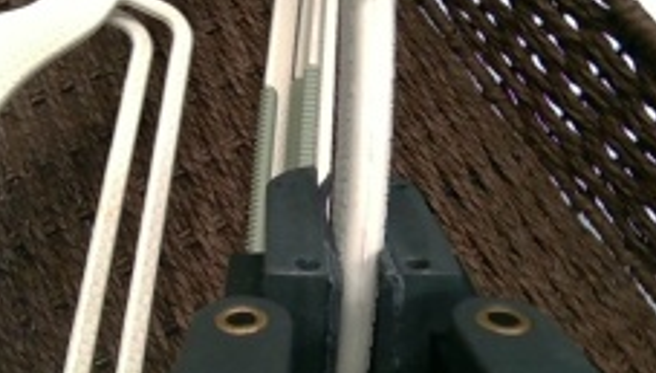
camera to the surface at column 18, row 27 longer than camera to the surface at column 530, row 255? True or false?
False.
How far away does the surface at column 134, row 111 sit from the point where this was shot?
9.0 inches.
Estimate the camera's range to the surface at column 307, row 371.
3.2 inches.
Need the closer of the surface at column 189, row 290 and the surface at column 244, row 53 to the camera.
The surface at column 189, row 290.
